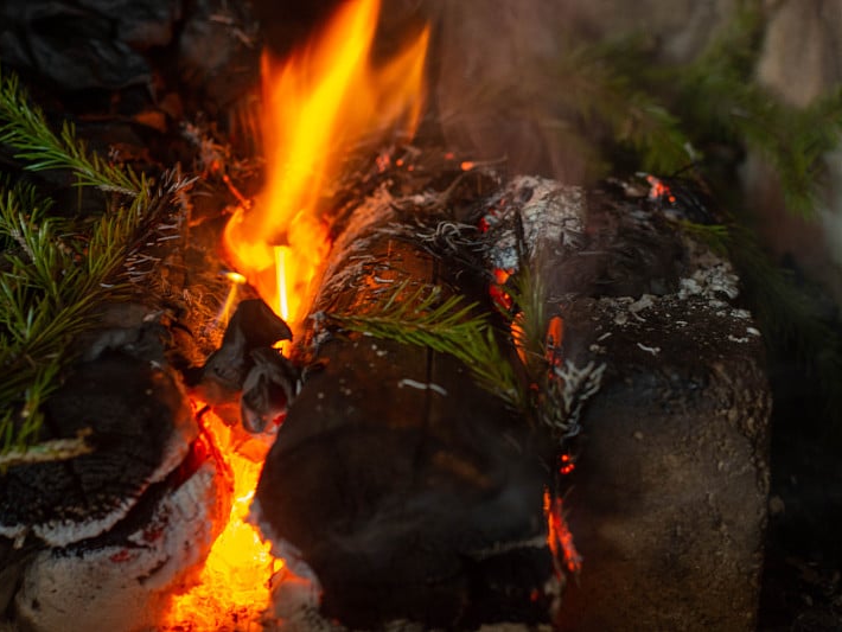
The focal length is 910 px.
[INFO] required jaw opening for the ash-covered log near (407,464): 104mm
[INFO] sensor-to-burnt wood chunk near (113,465) distance: 328mm
[INFO] nearer item, the conifer sprig near (18,114) vs the ash-covered log near (407,464): the ash-covered log
[INFO] 3D distance between the ash-covered log near (407,464) and the burnt wood chunk near (113,465): 106mm
